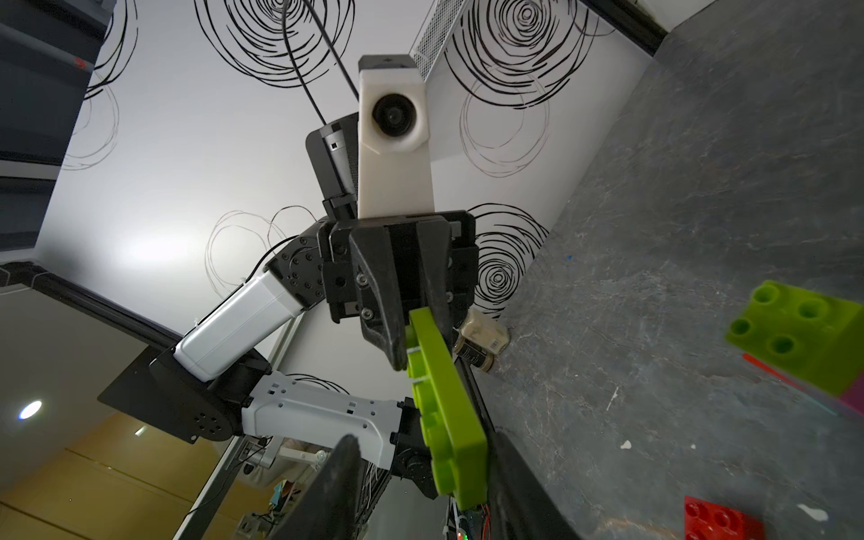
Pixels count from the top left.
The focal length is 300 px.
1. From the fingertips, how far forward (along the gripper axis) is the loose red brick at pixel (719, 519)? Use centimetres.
approx. 4.1 centimetres
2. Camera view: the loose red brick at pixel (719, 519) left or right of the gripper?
right
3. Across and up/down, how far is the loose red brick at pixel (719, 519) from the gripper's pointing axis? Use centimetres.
right 18.1 centimetres, down 12.4 centimetres
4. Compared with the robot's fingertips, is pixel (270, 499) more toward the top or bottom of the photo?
bottom
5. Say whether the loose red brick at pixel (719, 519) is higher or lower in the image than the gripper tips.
lower
